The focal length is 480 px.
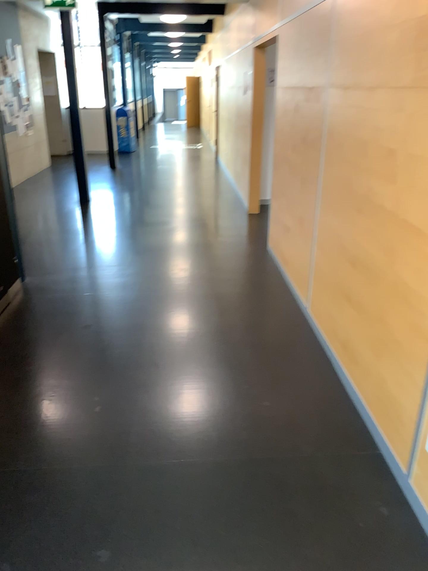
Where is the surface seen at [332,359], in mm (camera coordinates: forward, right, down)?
(2891, 724, 486)

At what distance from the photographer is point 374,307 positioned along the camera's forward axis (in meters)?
2.21

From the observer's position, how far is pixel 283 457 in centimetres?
216

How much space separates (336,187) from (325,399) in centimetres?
119

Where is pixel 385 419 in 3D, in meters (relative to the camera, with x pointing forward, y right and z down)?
(2.12, 0.77, 0.62)

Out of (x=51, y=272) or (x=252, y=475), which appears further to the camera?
(x=51, y=272)

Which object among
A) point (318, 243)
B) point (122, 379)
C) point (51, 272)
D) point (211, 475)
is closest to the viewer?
point (211, 475)

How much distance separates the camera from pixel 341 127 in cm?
261

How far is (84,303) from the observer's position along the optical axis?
12.2 feet

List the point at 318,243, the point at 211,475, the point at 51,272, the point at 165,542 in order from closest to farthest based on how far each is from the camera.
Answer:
the point at 165,542 < the point at 211,475 < the point at 318,243 < the point at 51,272

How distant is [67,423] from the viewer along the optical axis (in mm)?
2363

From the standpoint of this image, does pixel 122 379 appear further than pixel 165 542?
Yes

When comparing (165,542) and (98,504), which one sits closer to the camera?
(165,542)

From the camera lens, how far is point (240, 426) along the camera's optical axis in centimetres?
236

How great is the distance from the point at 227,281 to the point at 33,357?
1.78 metres

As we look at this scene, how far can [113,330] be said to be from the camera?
3301mm

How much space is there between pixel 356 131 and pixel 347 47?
471mm

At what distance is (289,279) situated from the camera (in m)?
3.98

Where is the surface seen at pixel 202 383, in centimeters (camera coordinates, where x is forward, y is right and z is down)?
(271, -6, 59)

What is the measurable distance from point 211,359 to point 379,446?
1.13 metres

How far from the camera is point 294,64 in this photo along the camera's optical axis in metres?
3.63

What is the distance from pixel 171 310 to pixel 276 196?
146 cm

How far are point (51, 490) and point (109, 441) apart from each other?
0.35 m
